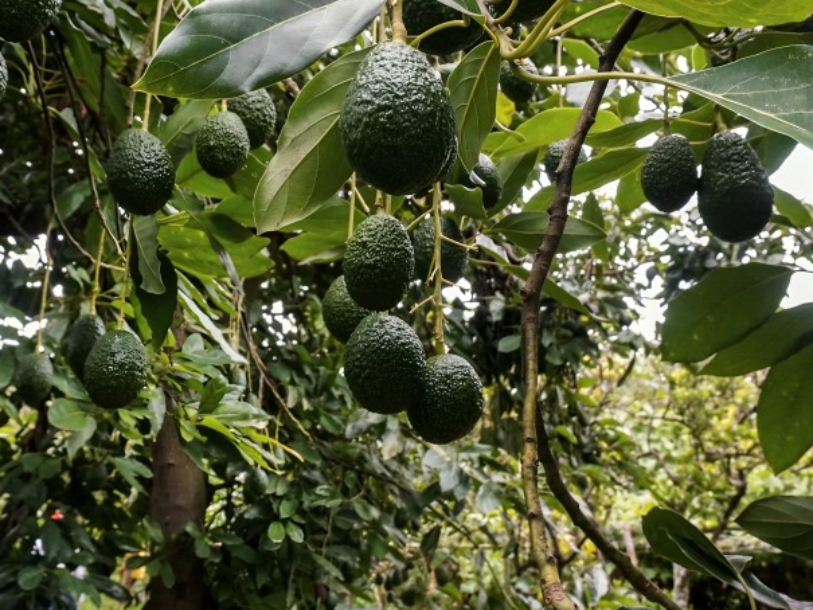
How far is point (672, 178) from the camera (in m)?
0.961
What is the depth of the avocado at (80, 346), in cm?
112.0
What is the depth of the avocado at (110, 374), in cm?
99.8
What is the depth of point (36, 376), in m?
1.328
